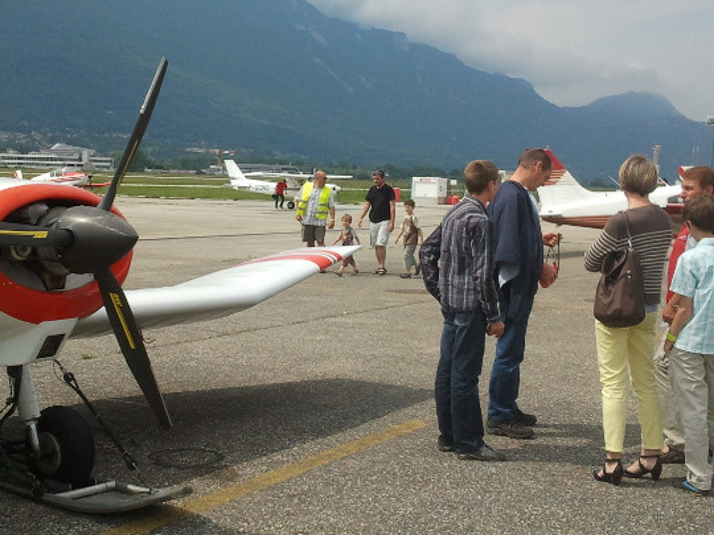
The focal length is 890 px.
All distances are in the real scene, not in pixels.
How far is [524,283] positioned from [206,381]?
2819mm

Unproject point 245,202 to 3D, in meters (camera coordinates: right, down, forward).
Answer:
(-6.41, -3.71, 50.71)

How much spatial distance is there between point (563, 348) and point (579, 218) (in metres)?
13.6

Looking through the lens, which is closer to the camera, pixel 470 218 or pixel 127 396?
pixel 470 218

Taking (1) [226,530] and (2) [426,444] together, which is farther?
(2) [426,444]

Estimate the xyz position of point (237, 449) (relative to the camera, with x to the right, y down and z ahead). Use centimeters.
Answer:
(-72, 109, 529)

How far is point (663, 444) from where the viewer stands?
16.4ft

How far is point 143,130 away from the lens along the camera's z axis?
14.5 feet

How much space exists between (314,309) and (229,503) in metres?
6.64

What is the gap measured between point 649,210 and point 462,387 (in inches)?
56.9

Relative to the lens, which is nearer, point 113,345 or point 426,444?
point 426,444

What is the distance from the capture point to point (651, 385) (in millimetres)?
4959

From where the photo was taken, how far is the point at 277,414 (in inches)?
242

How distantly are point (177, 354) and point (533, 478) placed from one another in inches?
163

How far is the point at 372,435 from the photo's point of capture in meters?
5.66

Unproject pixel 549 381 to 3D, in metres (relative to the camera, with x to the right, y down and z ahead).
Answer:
(1.57, 0.93, 7.35)

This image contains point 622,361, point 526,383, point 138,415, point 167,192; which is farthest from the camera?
point 167,192

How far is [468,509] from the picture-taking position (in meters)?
4.35

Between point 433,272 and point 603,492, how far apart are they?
1617 millimetres

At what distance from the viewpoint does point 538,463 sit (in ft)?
17.0

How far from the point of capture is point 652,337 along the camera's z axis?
16.3 feet

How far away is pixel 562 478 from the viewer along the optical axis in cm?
490

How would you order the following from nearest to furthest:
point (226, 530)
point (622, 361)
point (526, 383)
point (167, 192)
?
point (226, 530) < point (622, 361) < point (526, 383) < point (167, 192)
